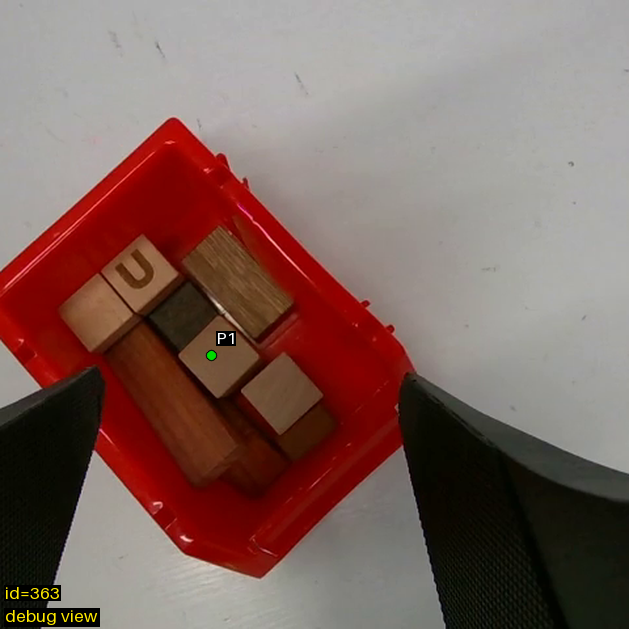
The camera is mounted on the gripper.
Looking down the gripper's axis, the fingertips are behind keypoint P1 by 0.067 metres.
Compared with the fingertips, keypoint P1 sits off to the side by 0.023 metres to the left.
